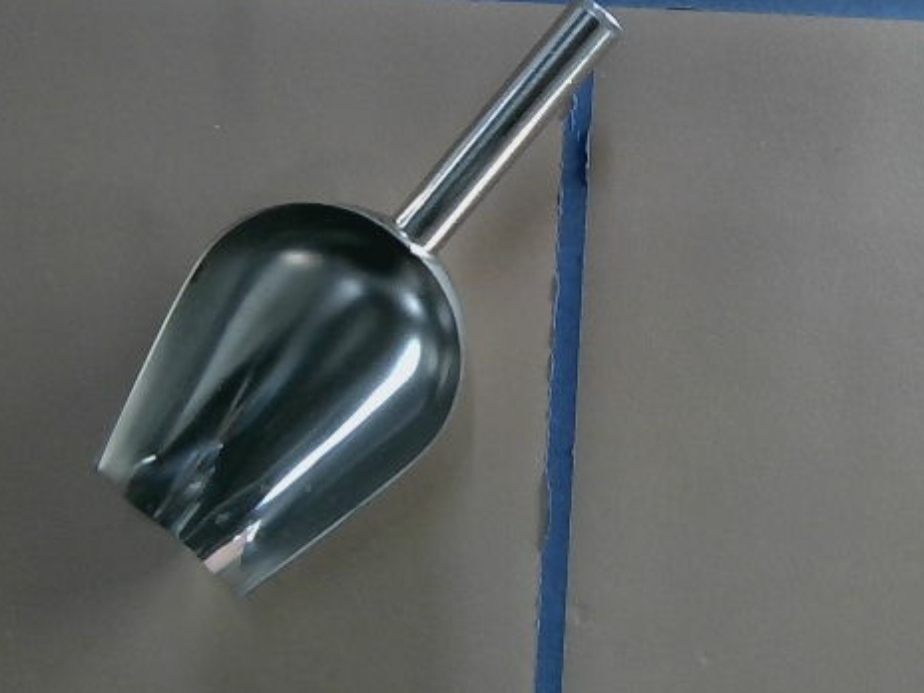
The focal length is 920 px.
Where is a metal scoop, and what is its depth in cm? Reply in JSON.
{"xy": [289, 387], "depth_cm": 31.1}
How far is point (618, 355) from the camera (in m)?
0.347
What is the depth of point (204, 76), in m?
0.348
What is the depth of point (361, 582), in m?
0.347
